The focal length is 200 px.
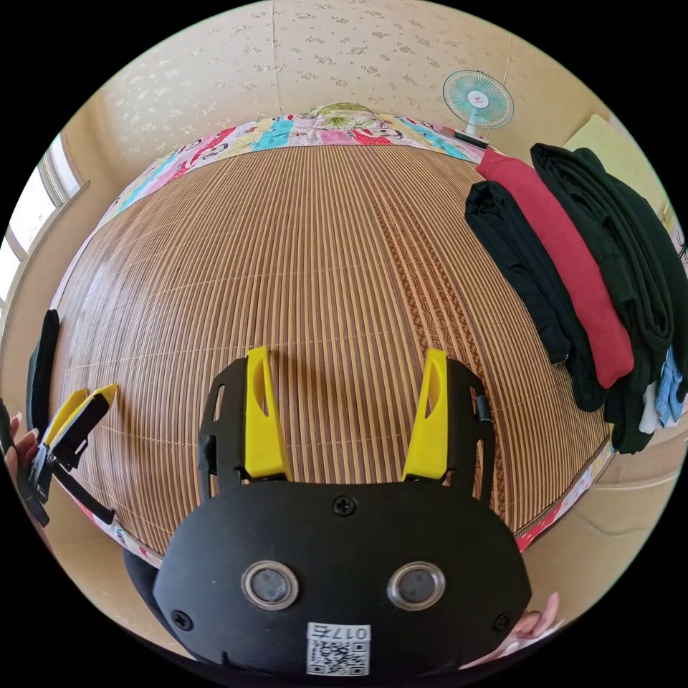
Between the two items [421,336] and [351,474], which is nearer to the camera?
[351,474]

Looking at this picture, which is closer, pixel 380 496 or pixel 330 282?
pixel 380 496

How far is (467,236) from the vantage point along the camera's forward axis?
0.228 m

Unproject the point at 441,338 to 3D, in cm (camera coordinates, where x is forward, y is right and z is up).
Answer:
(16.7, 8.8, 1.1)

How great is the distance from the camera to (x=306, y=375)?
149 millimetres

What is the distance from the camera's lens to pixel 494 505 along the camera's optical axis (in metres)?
0.109

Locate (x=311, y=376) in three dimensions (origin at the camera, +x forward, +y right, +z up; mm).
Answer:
(150, -23, -19)

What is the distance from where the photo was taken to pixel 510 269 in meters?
0.193

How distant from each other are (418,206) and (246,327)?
11.60 inches

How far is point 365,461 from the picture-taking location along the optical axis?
0.419 ft

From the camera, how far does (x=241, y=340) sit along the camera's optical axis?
158 millimetres

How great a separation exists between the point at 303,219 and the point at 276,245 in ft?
0.194

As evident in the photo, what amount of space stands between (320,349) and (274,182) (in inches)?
13.15

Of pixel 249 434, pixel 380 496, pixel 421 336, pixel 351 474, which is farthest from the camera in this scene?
pixel 421 336

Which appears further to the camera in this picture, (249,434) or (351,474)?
(351,474)

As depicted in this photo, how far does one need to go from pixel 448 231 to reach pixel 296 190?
23.9 cm

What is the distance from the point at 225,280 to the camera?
7.18 inches

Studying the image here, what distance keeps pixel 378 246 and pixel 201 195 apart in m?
0.384

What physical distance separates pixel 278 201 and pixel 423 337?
0.276 m

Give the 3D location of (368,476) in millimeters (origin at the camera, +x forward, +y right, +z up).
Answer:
(123, 19, -86)

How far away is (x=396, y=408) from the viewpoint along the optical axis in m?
0.143

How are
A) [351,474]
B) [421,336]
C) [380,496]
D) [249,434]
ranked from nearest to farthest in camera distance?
[380,496], [249,434], [351,474], [421,336]

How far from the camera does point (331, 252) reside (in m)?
0.200
